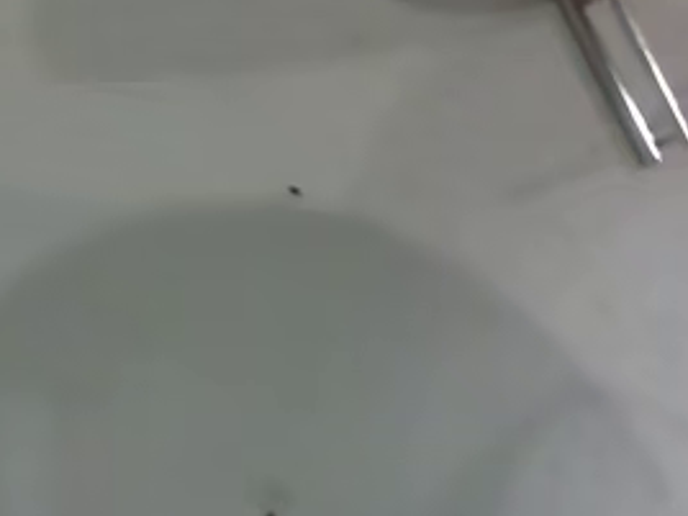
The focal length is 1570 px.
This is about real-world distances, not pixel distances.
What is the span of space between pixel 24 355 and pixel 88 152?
0.04 metres

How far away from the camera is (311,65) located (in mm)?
289

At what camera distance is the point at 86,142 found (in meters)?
0.25

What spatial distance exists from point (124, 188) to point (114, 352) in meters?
0.03

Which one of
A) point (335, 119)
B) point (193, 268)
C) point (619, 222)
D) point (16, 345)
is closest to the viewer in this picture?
point (16, 345)

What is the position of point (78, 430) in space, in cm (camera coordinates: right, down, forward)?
(-4.1, 2.6, 23.8)

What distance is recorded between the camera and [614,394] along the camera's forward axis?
317mm

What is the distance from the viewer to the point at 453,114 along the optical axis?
1.018 feet

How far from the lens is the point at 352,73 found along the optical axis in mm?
296

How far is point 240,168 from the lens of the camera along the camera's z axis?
0.891 ft

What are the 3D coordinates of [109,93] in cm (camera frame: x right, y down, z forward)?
(-3.9, -2.7, 25.9)

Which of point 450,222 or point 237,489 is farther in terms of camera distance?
point 450,222

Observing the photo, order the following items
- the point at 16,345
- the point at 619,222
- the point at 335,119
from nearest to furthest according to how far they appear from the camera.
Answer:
the point at 16,345 → the point at 335,119 → the point at 619,222

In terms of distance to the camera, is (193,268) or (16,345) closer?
(16,345)

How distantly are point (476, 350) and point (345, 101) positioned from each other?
0.171ft

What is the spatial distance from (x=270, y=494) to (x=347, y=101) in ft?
0.25

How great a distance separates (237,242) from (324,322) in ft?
0.07

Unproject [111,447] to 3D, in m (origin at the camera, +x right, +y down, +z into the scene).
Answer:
(-0.036, 0.029, 0.241)

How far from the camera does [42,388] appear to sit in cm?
23.6

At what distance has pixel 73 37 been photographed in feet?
0.85

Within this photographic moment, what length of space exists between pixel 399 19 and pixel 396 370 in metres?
0.07

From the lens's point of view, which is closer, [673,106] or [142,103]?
[142,103]

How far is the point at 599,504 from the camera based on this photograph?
1.002ft
